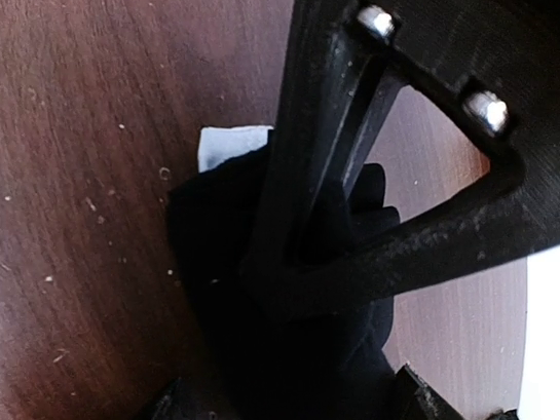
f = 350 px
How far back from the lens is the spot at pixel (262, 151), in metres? 0.103 metres
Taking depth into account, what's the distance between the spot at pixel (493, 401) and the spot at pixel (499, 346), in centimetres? 8.4 centimetres
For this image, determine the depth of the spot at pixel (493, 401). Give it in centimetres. 33.7 centimetres
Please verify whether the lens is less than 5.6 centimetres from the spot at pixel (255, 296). no
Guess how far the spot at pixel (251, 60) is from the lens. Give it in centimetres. 11.6 centimetres
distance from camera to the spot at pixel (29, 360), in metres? 0.067 metres
